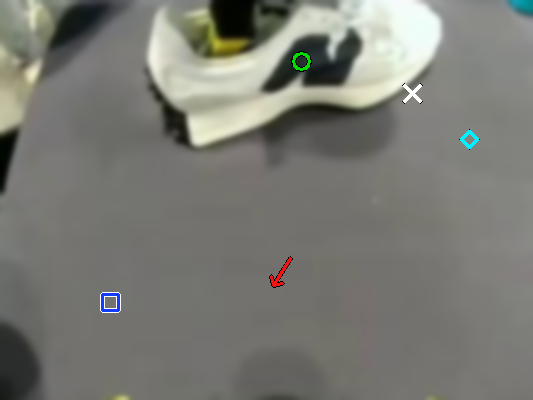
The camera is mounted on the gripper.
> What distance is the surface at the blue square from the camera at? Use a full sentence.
The surface at the blue square sits 30.3 cm from the camera.
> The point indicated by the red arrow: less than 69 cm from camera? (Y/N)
Y
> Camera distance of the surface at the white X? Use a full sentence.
From the viewpoint of this photo, the surface at the white X is 37.9 cm away.
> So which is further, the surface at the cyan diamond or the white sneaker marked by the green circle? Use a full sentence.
Of the surface at the cyan diamond and the white sneaker marked by the green circle, the more distant from the viewpoint is the surface at the cyan diamond.
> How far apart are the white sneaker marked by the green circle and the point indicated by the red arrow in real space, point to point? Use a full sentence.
The distance separating the white sneaker marked by the green circle and the point indicated by the red arrow is roughly 17.8 cm.
